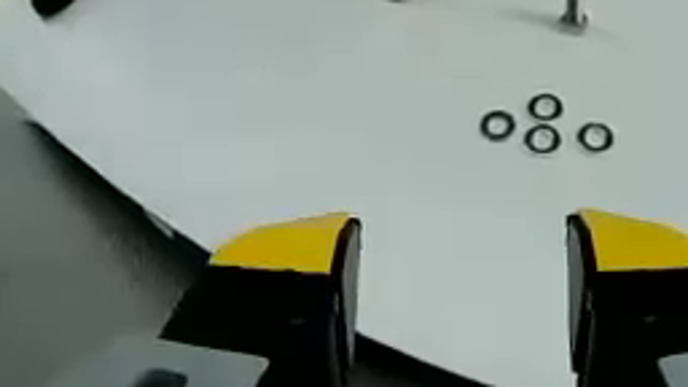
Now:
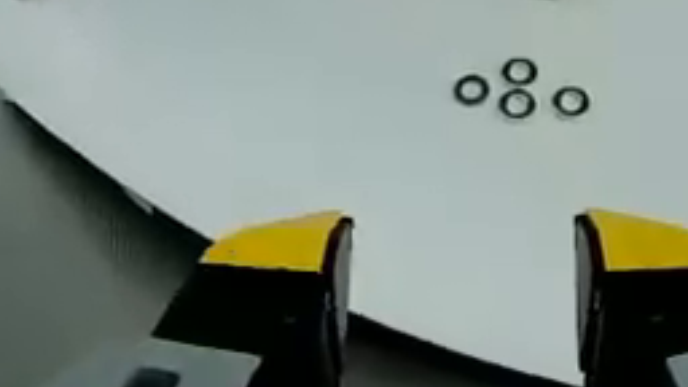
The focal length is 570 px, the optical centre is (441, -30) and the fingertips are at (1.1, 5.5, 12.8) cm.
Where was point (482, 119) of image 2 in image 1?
[507, 154]
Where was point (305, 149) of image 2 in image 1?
[330, 180]
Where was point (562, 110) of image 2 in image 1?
[586, 145]
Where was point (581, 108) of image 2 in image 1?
[605, 144]
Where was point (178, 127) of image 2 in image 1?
[204, 155]
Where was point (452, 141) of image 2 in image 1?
[477, 175]
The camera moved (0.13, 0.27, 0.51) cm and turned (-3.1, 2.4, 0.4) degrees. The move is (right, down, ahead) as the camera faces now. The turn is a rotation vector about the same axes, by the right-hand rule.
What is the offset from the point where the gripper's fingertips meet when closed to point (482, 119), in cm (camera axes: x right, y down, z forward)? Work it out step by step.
Same point in image 1: (507, 154)
Lens distortion: small
Corrected for the turn = (507, 154) rotated by (3.1, -2.4, -0.4) degrees = (483, 119)
Shift in x = 483 - 482 = 1 px, too small to triangulate
Estimated depth ≈ 28.4 cm
Right of the camera ≈ 2.1 cm
Down from the camera ≈ 7.6 cm
From the fingertips = (right, down, depth) - fingertips = (2.1, 7.6, 28.4) - (1.1, 5.5, 12.8) = (1.0, 2.1, 15.6) cm
Would closing now pinch that exact spot? no
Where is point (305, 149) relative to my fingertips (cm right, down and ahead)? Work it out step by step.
Same point in image 1: (330, 180)
Lens distortion: too large to triangulate
Estimated depth ≈ 28.4 cm
Right of the camera ≈ -7.2 cm
Down from the camera ≈ 9.4 cm
From the fingertips = (right, down, depth) - fingertips = (-7.2, 9.4, 28.4) - (1.1, 5.5, 12.8) = (-8.3, 3.9, 15.6) cm
Would closing now pinch that exact spot? no
